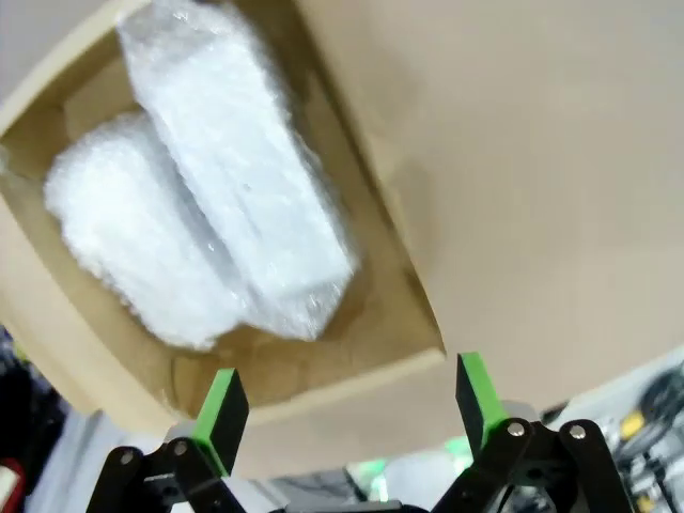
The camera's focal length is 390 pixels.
i need the depth for the point at (363, 369)
I need it in millimetres. Roughly is fine. Just the number.
223
i need the depth for the point at (182, 136)
I need it in millimetres. Roughly is fine. Just the number.
154
i need the depth for the point at (593, 271)
I need it in millimetres. Roughly is fine. Just the number.
289
i need the depth for the point at (251, 475)
I need it in millimetres. Roughly is fine. Just the number.
426
i need the depth for the point at (275, 128)
I need it in millimetres. Roughly is fine. Just the number.
158
i need the depth for the point at (297, 440)
I need it in millimetres. Roughly is fine. Just the number.
386
